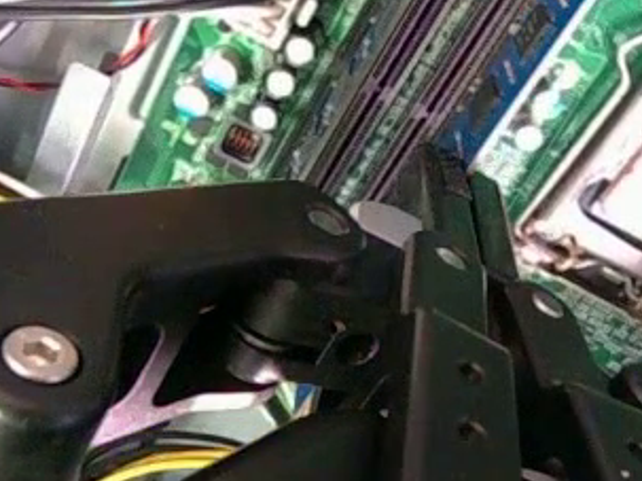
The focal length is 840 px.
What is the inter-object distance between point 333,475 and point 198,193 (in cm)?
4.4

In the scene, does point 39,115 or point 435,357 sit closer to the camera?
point 435,357

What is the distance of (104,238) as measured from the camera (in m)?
0.09

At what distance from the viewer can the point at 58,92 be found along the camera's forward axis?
0.22 metres

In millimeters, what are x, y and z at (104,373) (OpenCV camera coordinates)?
(-20, 12, 78)

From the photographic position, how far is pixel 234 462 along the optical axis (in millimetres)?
79

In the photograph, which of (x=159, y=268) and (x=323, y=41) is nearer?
(x=159, y=268)

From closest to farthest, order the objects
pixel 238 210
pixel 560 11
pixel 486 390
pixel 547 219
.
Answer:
pixel 486 390, pixel 238 210, pixel 560 11, pixel 547 219

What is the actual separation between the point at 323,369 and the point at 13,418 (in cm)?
5.0

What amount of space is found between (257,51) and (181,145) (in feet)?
0.11

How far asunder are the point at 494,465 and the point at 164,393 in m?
0.04

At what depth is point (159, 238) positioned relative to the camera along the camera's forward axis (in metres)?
0.10

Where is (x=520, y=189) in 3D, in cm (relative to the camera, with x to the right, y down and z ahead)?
(5.0, -1.3, 20.6)

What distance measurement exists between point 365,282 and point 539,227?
0.10 metres

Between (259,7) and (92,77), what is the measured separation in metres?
0.07

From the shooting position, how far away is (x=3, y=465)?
7.3 cm

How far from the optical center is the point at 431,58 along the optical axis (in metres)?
0.19

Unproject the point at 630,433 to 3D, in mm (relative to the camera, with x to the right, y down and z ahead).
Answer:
(36, 23, 96)

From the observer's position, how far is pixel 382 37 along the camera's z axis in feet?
0.58

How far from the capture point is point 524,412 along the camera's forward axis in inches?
4.27

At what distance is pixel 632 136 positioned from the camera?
7.49 inches

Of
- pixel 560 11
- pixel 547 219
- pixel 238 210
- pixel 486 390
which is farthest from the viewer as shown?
pixel 547 219
